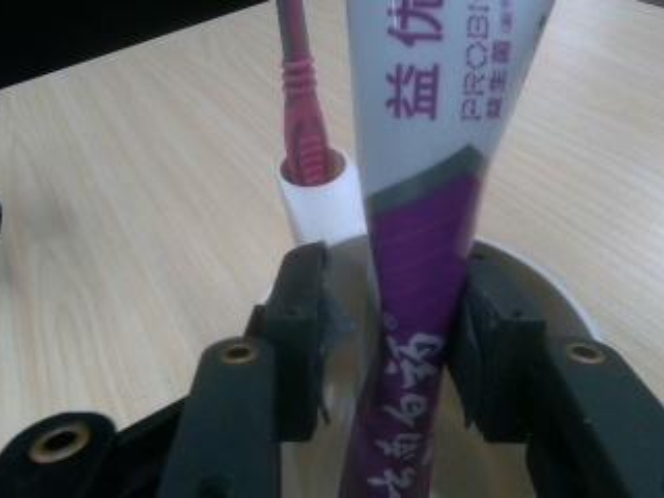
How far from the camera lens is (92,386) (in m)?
0.202

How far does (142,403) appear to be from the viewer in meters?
0.195

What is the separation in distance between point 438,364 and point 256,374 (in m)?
0.035

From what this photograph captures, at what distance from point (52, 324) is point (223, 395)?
0.211 meters

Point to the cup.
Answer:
[544, 285]

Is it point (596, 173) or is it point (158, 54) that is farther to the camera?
point (158, 54)

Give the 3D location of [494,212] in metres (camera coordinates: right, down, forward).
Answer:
(0.091, -0.020, 0.250)

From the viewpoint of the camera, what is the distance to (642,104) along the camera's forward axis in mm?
306

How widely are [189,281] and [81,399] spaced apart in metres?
0.072

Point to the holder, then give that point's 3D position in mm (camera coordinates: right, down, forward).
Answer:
[322,204], at (-2, -10, 102)

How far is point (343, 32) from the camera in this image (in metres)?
0.421

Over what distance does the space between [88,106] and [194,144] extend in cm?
11.9

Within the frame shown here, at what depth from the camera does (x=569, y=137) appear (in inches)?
11.36

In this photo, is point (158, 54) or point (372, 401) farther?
point (158, 54)

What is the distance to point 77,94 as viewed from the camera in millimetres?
385

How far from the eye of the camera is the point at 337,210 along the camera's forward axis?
9.9 centimetres

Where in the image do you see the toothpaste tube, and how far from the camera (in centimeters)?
(422, 258), 7.4 centimeters

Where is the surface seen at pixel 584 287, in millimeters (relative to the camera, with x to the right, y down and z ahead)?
(121, 18, 212)

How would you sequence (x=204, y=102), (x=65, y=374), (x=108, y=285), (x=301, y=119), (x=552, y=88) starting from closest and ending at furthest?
(x=301, y=119), (x=65, y=374), (x=108, y=285), (x=552, y=88), (x=204, y=102)

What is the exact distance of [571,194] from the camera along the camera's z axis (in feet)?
0.834
